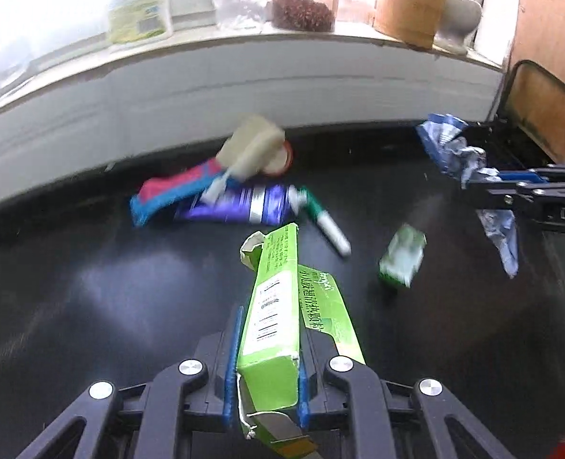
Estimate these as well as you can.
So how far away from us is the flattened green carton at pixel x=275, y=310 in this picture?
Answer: Estimated at 4.0 inches.
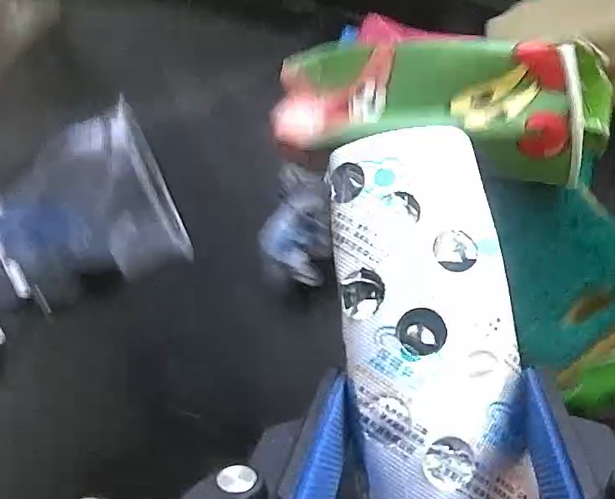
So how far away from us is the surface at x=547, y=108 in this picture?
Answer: Estimated at 6.3 inches.
